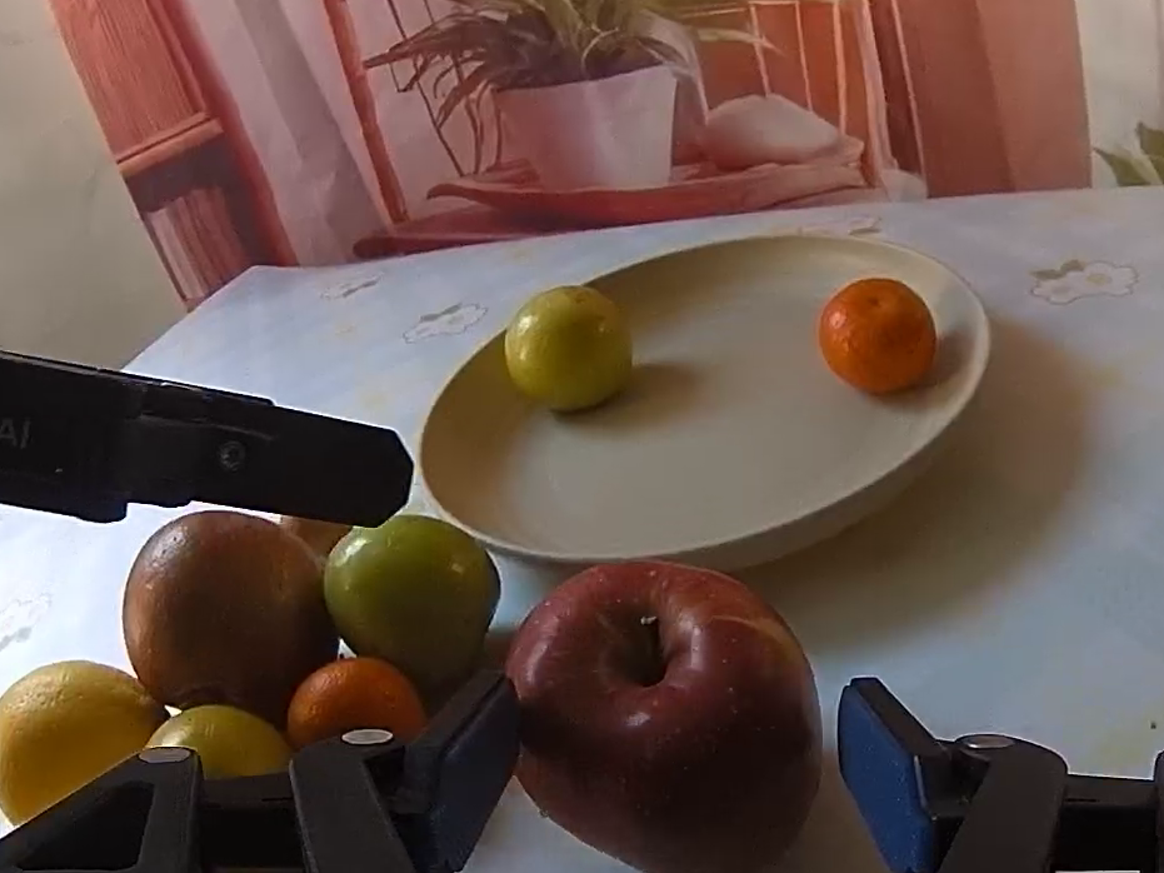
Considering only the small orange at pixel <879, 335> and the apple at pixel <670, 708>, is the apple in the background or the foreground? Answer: The foreground.
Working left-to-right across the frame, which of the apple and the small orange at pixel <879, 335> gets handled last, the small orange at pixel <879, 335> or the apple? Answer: The small orange.
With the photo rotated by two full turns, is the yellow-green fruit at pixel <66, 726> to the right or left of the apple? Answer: Left.
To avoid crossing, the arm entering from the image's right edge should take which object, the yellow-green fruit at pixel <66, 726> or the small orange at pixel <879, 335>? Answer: The small orange.
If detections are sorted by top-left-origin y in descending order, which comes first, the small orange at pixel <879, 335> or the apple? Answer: The apple.
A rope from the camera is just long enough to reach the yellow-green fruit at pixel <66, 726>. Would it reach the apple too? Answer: Yes.
